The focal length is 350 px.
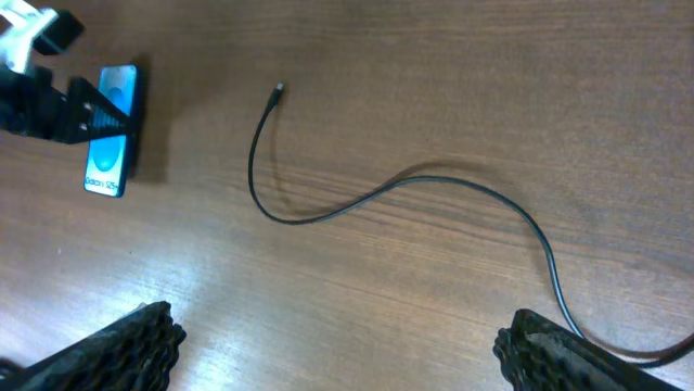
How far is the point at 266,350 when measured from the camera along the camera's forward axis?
1.226ft

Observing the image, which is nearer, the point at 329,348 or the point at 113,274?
the point at 329,348

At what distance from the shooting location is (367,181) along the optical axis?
340mm

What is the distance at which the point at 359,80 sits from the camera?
346 millimetres

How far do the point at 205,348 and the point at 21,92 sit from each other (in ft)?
1.035

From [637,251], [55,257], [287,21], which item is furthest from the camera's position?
[55,257]

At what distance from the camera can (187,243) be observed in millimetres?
416

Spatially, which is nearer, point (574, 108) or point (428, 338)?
point (574, 108)

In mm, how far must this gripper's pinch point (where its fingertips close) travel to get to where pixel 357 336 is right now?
265

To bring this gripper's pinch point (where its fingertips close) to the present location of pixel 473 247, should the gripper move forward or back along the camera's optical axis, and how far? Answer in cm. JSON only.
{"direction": "forward", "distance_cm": 20.9}

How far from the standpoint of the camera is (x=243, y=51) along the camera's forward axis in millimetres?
397

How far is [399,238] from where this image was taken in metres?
0.327

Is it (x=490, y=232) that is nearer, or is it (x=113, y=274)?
(x=490, y=232)

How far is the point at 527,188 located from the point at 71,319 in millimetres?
596

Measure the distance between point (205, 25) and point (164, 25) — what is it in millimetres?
67

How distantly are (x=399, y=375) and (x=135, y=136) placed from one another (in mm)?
421

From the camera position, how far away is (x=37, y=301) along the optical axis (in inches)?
20.21

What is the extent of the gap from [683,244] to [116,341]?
0.346m

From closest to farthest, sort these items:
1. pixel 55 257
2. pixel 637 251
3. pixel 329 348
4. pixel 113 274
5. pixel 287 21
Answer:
pixel 637 251 < pixel 329 348 < pixel 287 21 < pixel 113 274 < pixel 55 257

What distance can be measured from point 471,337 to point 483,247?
3.10 inches

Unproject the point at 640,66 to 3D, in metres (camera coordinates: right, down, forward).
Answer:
(0.227, -0.097, 0.266)

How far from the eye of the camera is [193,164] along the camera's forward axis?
41.7 cm

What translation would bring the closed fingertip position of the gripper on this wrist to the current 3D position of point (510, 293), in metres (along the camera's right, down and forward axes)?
(0.139, 0.048, 0.198)

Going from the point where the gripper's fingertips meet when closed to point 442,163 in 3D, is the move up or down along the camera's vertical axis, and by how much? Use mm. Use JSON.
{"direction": "up", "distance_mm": 62}

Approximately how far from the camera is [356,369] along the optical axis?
33.8 centimetres

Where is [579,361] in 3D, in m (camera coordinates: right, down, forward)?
(0.045, 0.032, 0.066)

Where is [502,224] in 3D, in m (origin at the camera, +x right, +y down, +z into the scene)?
(0.134, 0.025, 0.297)
